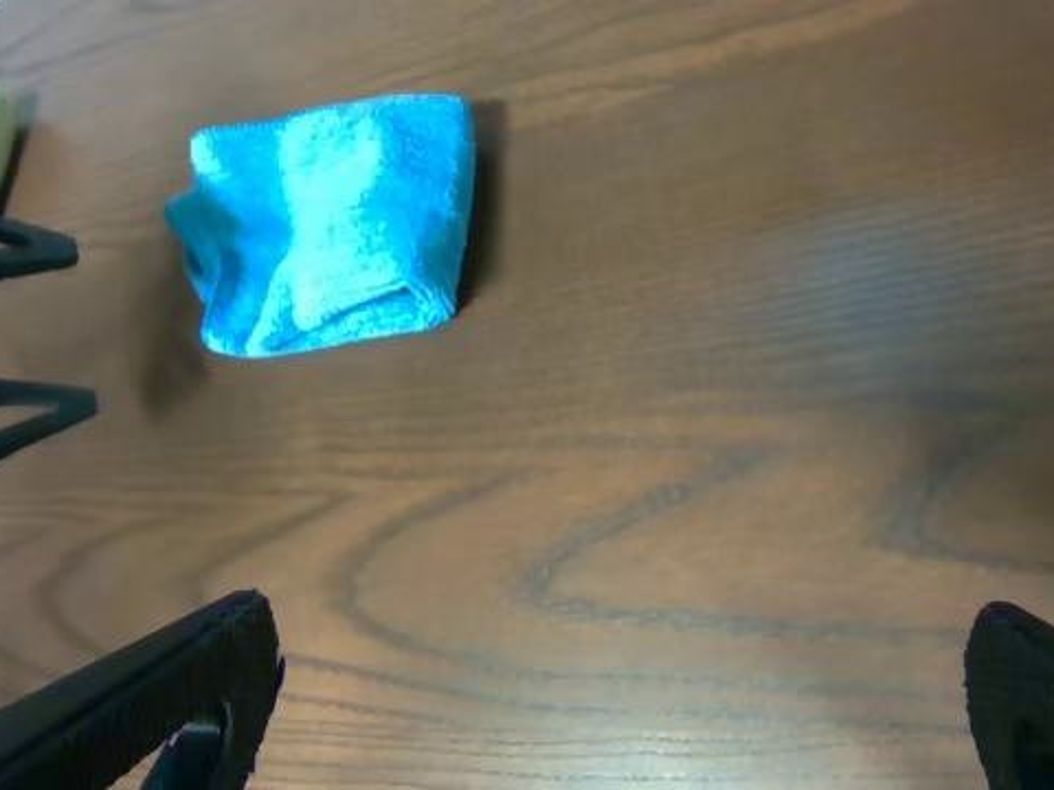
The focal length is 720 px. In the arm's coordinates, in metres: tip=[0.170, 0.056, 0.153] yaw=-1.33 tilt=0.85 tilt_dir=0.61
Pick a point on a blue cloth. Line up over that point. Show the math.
Blue cloth: pixel (321, 218)
Where the gripper would land: (804, 651)
Error right in the picture: about -0.201 m
Error up in the picture: about 0.191 m
Picture right, in the arm's axes = (cos(yaw), sin(yaw)) = (cos(-1.33), sin(-1.33)) = (0.238, -0.971)
Picture up, in the arm's axes = (-sin(yaw), cos(yaw)) = (0.971, 0.238)
Move = error right * picture right + error up * picture up = -0.201 * (0.238, -0.971) + 0.191 * (0.971, 0.238) = (0.138, 0.241) m
Goal = tip + move = (0.170, 0.056) + (0.138, 0.241) = (0.308, 0.297) m
Distance to move = sqrt(0.138^2 + 0.241^2) = 0.278 m
Already lined up (within 0.02 m)? 0.278 >= 0.02, so no
